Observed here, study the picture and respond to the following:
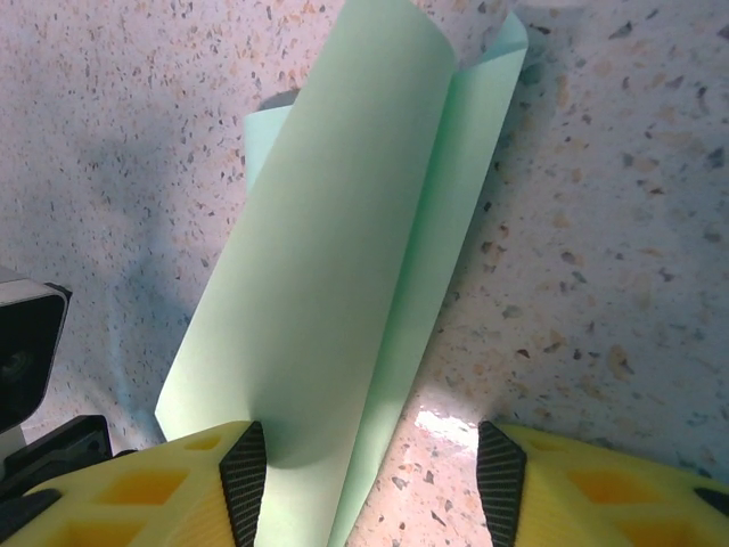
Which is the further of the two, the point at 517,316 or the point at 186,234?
the point at 186,234

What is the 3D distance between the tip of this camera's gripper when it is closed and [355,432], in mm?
14

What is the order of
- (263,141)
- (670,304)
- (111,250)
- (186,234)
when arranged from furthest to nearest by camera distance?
(111,250) → (186,234) → (263,141) → (670,304)

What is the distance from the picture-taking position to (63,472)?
0.451 ft

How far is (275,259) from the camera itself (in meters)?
0.090

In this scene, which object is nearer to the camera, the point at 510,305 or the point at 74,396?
the point at 510,305

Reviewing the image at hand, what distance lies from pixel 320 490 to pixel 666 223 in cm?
9.0

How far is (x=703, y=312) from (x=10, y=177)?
352 millimetres

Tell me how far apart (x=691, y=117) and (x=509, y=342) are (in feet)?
0.154

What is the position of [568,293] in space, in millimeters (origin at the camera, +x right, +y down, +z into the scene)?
(36, 3, 79)

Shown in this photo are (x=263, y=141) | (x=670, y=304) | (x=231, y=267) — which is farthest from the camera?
(x=263, y=141)

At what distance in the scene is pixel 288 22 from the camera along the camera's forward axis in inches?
4.40

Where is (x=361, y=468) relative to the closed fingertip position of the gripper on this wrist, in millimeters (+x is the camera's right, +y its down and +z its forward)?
(-3, 14, 20)

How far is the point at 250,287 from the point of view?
9.1 centimetres

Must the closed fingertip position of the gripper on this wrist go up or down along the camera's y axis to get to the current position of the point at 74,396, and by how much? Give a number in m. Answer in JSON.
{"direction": "down", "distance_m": 0.035}

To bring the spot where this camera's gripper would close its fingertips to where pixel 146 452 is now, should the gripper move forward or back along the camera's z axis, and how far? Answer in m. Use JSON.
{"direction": "back", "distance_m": 0.017}

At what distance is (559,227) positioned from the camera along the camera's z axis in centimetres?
7.9

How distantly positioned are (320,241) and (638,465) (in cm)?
6.6

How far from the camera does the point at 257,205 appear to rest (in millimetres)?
90

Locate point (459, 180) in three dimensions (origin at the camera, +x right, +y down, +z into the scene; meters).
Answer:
(0.018, -0.019, 0.086)

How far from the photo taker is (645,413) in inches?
2.93

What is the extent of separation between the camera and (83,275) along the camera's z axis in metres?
0.222

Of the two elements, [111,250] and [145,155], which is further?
[111,250]

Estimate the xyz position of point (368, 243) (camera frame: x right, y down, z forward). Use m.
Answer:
(0.000, -0.007, 0.089)

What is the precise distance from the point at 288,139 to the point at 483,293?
0.161 feet

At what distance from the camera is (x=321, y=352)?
0.093 m

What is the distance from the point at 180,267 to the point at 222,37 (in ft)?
0.257
